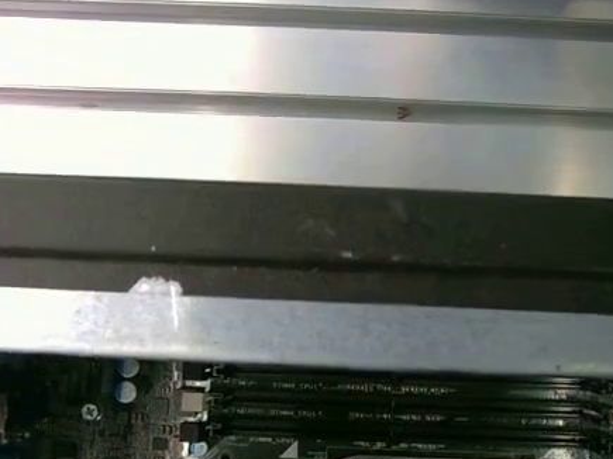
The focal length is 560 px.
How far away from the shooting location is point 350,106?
0.245m

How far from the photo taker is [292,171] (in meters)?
0.240

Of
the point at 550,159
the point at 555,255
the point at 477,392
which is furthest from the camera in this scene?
the point at 550,159

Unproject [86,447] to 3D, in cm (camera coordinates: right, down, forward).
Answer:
(-8.0, 7.9, 20.2)

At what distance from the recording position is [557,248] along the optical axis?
0.055 metres

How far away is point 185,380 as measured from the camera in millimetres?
192

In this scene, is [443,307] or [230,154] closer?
[443,307]

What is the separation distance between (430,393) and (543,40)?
160mm

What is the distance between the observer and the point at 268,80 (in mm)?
246

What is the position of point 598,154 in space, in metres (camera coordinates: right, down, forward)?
(0.125, -0.032, 0.233)

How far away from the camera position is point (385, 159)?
0.239m

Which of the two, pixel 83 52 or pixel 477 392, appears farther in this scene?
pixel 83 52

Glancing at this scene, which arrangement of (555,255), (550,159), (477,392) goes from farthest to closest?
(550,159)
(477,392)
(555,255)

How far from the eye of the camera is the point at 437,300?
56mm

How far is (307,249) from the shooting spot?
0.186ft

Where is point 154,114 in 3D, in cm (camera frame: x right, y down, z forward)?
(-6.4, -4.8, 24.6)

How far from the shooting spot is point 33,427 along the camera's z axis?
0.671 ft

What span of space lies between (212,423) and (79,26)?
0.178 meters

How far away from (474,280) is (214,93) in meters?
0.208

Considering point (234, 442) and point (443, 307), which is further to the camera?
point (234, 442)

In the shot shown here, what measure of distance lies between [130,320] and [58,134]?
0.213 meters

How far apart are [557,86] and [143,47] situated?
179 millimetres

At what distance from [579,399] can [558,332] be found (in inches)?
6.36
